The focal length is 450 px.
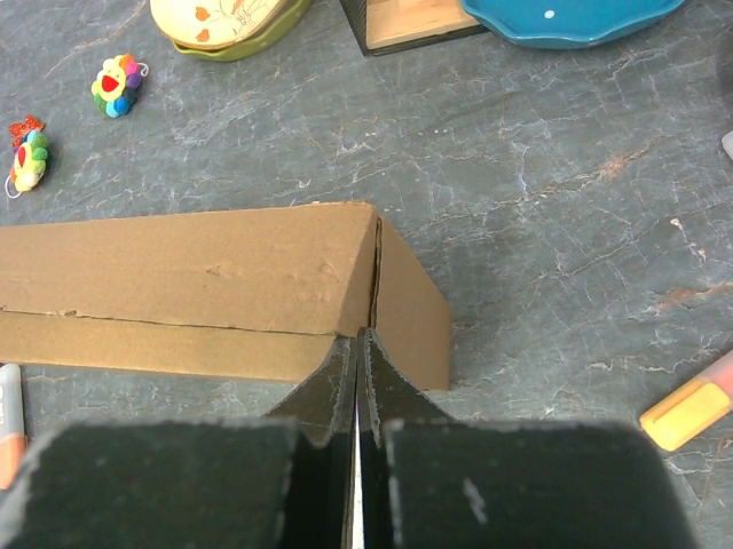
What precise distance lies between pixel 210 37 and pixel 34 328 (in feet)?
1.222

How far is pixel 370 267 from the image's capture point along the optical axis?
0.522ft

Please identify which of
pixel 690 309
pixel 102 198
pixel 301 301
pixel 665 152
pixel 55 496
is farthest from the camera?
pixel 102 198

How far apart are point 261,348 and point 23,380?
0.440m

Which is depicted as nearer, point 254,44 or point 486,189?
point 486,189

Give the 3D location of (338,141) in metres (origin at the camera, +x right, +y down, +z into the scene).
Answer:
(-0.023, -0.119, 0.397)

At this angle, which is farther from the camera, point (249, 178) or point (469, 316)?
point (249, 178)

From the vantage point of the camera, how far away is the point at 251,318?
146 mm

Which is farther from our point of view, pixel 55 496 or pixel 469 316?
pixel 469 316

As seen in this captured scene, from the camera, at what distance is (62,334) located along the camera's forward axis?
179 mm

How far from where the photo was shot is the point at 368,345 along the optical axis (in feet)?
0.408

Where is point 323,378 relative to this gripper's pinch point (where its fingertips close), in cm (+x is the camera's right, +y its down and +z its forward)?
(-0.7, 0.2, -5.0)

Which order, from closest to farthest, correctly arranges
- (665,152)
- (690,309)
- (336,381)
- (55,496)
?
(55,496) < (336,381) < (690,309) < (665,152)

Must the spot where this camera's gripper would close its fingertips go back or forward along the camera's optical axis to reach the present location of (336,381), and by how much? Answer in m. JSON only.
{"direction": "back", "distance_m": 0.052}

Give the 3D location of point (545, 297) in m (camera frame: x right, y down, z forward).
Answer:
(0.125, 0.015, 0.309)

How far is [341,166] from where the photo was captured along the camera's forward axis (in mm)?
389

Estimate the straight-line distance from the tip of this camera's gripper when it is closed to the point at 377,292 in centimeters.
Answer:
2.1

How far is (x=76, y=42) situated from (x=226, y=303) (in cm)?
60.5

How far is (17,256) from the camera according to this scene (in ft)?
0.697

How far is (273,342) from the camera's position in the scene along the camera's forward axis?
0.145 metres

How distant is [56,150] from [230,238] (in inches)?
19.14

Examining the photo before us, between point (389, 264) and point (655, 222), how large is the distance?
223 millimetres

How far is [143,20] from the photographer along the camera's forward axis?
531mm

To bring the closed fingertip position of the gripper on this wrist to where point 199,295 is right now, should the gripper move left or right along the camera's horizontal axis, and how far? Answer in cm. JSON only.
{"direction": "left", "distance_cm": 5.7}

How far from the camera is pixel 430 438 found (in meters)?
0.033

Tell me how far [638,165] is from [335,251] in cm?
26.4

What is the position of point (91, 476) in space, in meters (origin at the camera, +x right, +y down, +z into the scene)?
(-0.019, 0.014, 0.031)
